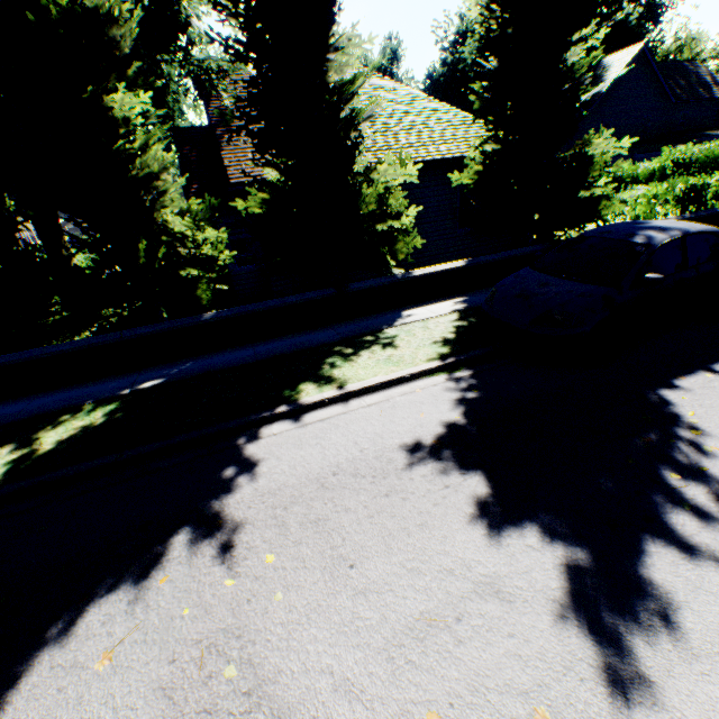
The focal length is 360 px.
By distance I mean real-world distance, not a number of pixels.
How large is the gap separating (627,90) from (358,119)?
38560 millimetres

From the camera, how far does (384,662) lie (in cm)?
232

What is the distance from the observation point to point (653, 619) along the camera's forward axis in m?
2.35

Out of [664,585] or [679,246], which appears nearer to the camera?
[664,585]

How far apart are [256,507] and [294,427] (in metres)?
1.38

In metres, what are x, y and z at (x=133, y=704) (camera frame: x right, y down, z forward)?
(-1.44, 2.20, 2.29)

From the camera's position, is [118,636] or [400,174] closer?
[118,636]

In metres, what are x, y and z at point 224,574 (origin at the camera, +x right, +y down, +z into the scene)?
(-1.14, 1.82, 3.04)

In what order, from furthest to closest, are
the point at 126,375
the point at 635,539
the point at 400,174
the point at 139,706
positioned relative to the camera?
the point at 400,174 > the point at 126,375 > the point at 635,539 > the point at 139,706

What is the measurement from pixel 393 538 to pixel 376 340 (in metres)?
4.39

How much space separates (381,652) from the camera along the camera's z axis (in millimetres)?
2379

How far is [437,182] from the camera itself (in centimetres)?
1248

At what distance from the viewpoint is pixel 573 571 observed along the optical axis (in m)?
2.70

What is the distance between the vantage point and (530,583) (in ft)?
8.71

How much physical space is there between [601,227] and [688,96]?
149ft

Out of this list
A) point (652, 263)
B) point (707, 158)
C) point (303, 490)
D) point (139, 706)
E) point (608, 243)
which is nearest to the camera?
point (139, 706)

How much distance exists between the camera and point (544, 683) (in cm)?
213

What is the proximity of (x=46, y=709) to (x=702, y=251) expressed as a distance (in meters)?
9.19

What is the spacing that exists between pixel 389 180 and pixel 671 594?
867cm

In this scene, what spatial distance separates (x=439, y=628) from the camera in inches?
96.9

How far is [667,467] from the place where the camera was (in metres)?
3.47

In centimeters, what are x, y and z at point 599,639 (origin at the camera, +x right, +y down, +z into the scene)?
(153, 179, 229)
